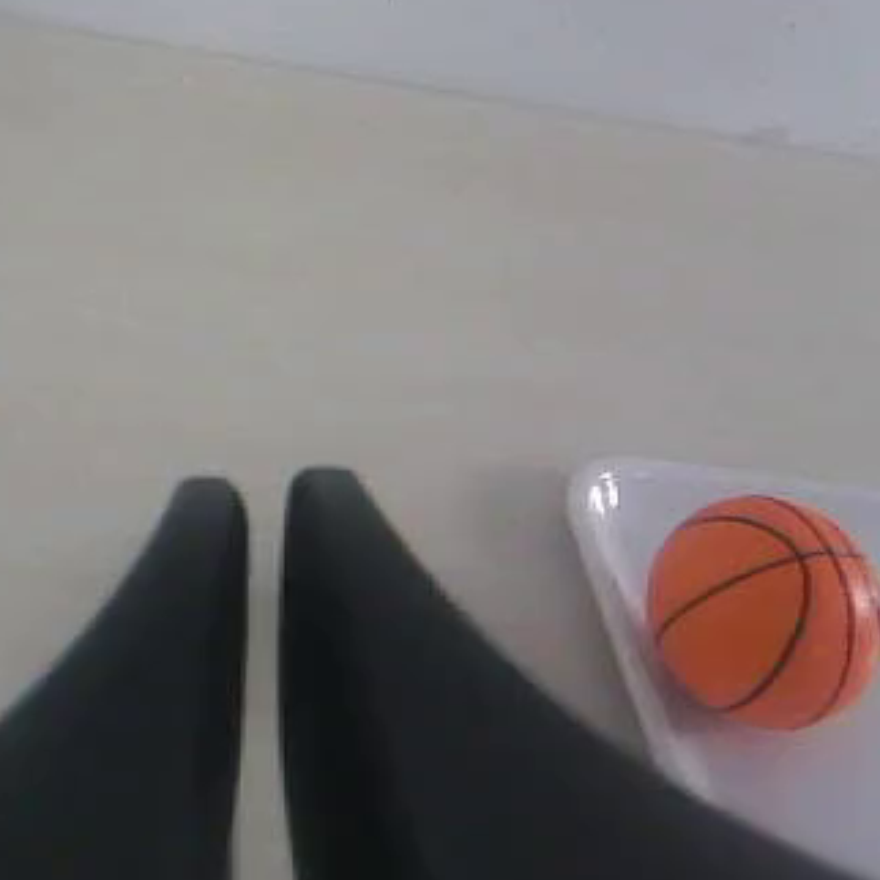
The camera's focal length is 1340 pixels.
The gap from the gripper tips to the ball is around 0.265 meters.
